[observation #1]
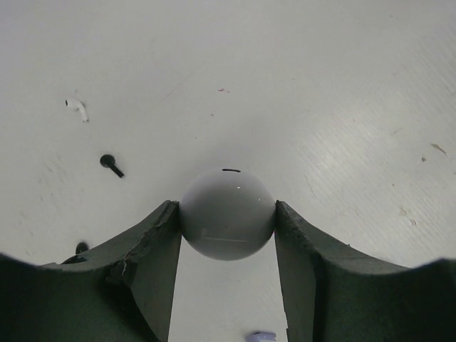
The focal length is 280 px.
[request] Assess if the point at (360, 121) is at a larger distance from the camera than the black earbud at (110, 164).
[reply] no
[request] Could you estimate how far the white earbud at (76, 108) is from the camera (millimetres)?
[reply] around 325 mm
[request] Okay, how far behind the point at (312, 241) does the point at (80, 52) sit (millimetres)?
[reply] around 231 mm
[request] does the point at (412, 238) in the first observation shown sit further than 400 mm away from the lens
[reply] no
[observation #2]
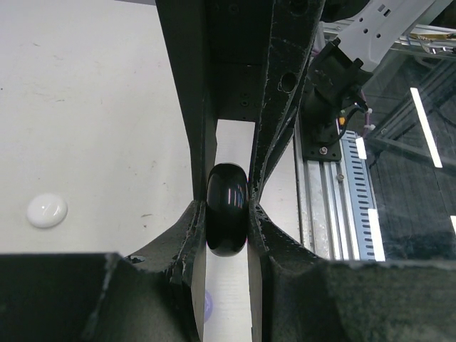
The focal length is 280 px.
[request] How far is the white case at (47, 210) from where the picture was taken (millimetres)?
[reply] around 383 mm
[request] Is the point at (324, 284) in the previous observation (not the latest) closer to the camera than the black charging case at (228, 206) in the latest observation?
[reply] yes
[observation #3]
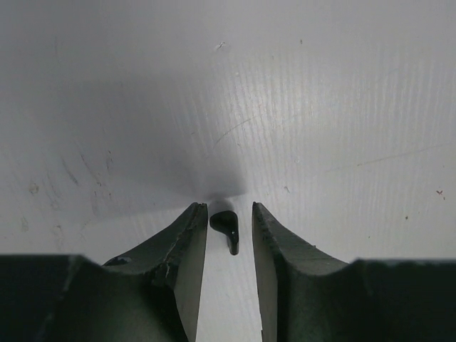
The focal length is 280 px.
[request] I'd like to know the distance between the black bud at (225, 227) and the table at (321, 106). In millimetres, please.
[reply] around 84 mm
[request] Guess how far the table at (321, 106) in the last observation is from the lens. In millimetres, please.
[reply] around 151 mm
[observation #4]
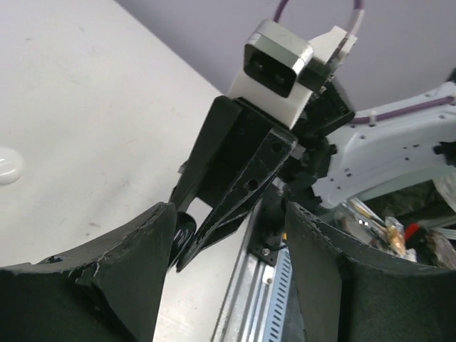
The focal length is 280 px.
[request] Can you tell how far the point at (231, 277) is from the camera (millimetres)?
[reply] around 488 mm
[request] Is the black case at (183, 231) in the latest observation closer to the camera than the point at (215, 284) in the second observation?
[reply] yes
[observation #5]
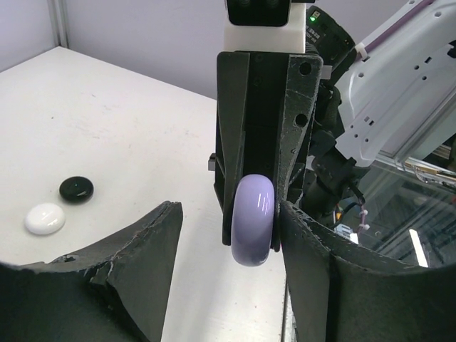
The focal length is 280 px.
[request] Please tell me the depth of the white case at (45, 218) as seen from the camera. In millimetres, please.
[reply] around 392 mm
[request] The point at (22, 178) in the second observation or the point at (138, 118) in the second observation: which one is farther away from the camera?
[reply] the point at (138, 118) in the second observation
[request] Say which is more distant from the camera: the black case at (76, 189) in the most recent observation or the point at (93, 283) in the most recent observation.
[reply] the black case at (76, 189) in the most recent observation
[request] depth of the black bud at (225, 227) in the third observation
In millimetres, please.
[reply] around 159 mm
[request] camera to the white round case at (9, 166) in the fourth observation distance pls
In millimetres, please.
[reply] around 349 mm
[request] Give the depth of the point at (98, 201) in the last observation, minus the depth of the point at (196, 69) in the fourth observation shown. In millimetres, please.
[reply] -316 mm
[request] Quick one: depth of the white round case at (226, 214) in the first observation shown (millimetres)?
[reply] around 129 mm
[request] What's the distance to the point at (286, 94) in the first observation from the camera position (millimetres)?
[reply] around 282 mm
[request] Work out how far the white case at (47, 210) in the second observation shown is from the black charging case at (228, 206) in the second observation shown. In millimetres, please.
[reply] around 358 mm
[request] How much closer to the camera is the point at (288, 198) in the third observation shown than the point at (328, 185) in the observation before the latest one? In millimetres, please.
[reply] 307 mm
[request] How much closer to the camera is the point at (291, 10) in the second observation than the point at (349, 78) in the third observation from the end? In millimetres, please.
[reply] 28 mm
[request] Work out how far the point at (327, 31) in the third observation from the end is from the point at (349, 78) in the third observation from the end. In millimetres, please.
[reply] around 27 mm
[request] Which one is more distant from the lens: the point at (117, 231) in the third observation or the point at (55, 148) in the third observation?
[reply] the point at (117, 231) in the third observation
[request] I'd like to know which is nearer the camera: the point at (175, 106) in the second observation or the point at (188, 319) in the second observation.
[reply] the point at (188, 319) in the second observation
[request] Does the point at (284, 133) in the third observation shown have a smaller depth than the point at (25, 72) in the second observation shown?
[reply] yes
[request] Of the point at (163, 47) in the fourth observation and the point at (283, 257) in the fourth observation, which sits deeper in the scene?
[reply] the point at (163, 47) in the fourth observation
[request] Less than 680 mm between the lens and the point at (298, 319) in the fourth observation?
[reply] yes
